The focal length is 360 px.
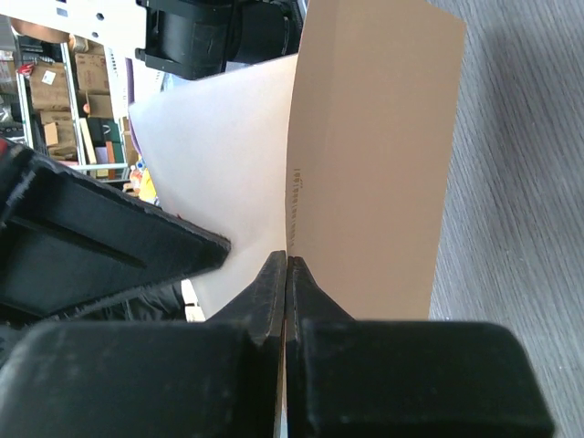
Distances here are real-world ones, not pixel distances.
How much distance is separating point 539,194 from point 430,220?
72mm

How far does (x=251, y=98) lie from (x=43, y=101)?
14.588 feet

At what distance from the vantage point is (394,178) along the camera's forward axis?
0.568 ft

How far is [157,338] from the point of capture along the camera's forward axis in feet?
0.108

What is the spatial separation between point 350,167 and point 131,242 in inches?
3.81

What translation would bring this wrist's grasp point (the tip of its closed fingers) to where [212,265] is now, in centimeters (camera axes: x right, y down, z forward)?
(-3.2, 0.3, 0.6)

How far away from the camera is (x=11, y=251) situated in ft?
0.427

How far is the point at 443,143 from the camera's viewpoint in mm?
184

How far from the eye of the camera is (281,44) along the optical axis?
370 millimetres

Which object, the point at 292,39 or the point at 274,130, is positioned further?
the point at 292,39

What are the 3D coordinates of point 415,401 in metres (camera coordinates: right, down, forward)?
(0.010, 0.015, 0.030)

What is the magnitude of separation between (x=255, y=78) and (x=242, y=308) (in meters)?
0.105

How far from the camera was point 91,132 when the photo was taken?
3591 millimetres

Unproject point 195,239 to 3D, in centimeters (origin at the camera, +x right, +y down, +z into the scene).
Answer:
(-4.1, 0.9, 15.1)

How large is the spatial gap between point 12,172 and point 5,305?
0.050 m

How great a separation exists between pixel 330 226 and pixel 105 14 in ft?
0.934

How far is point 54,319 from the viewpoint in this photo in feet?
0.438

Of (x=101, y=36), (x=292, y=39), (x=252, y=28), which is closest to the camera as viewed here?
(x=101, y=36)

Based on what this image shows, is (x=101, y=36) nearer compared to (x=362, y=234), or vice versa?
(x=362, y=234)

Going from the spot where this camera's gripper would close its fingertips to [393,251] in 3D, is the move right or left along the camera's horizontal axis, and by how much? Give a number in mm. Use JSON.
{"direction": "right", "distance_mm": 53}

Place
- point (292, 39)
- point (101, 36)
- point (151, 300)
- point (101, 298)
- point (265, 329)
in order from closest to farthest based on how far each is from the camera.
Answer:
point (265, 329)
point (101, 298)
point (101, 36)
point (292, 39)
point (151, 300)

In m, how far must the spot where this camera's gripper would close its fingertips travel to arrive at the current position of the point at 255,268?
0.017

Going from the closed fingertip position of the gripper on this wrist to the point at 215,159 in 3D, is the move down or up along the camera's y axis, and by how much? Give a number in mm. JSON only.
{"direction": "up", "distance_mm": 44}

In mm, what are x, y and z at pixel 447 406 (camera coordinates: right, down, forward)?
(13, 16, 29)

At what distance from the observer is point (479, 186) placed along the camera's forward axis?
235 millimetres

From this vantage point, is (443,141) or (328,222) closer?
(328,222)

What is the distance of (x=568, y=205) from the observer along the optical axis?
0.194 metres
